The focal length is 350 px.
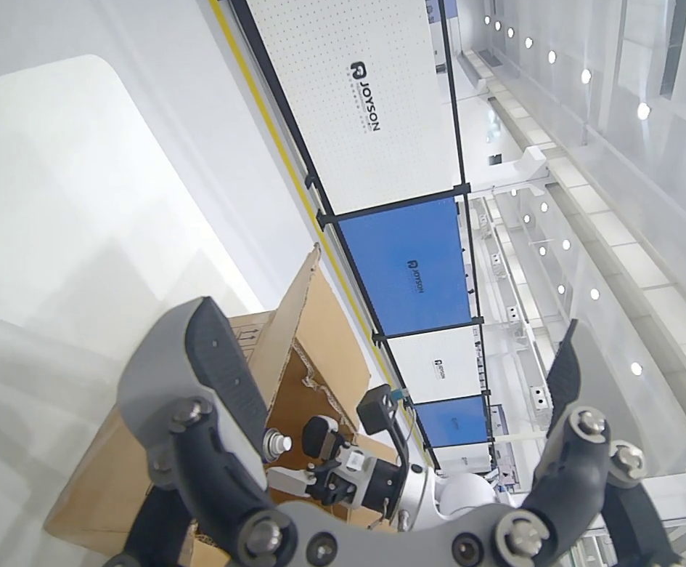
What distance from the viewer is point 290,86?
7.330 feet

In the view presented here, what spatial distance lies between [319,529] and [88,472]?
37.8 cm

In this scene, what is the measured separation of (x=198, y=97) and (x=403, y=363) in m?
3.175

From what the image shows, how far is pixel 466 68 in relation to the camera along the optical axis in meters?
8.287

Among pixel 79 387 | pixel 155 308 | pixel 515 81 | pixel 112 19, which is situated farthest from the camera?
pixel 515 81

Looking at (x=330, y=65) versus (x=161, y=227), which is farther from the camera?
(x=330, y=65)

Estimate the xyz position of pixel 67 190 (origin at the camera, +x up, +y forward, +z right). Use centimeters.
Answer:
(9.7, 39.7, -28.7)

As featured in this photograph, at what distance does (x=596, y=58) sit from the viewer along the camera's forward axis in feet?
16.794

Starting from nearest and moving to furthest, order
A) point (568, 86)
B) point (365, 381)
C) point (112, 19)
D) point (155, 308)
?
point (155, 308)
point (365, 381)
point (112, 19)
point (568, 86)

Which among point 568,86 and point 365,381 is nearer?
point 365,381

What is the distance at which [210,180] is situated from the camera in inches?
65.44

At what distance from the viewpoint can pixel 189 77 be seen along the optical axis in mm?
1634

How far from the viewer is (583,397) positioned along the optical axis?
0.263 ft

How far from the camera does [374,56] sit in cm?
205.6

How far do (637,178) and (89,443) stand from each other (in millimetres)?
6800

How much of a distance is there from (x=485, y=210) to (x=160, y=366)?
321.99 inches

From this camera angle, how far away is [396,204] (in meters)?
2.663

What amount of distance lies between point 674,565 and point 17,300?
452 mm

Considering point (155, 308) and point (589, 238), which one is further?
point (589, 238)

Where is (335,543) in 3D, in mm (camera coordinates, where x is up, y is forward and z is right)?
(-47, 59, -2)

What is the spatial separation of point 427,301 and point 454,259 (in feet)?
1.777

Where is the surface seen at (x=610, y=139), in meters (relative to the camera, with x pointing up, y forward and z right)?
(2.490, 5.324, 4.503)

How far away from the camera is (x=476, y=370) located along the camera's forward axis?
387.9 centimetres
